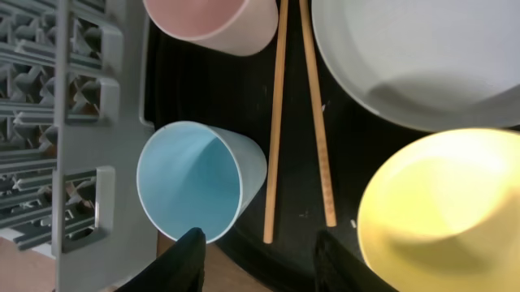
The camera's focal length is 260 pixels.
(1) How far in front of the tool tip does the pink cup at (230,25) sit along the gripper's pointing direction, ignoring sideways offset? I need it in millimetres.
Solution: 92 mm ahead.
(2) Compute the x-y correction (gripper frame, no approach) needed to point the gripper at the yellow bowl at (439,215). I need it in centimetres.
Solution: It's 13.0 cm right and 5.3 cm down.
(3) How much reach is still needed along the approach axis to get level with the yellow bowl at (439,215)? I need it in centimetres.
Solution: 7.9 cm more.
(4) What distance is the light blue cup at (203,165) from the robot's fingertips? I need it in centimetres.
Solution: Looks like 13.3 cm.
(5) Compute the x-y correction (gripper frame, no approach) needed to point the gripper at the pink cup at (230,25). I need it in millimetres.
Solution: The gripper should go 16 mm left and 71 mm up.
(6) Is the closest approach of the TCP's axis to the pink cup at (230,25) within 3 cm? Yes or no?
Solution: No
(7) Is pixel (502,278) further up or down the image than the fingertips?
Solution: In the image, pixel (502,278) appears further down.
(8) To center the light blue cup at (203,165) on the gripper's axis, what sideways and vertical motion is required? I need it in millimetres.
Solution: Shift 46 mm left and 35 mm down.
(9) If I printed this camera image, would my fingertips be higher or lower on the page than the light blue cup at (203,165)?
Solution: In the camera image, the fingertips appear lower than the light blue cup at (203,165).
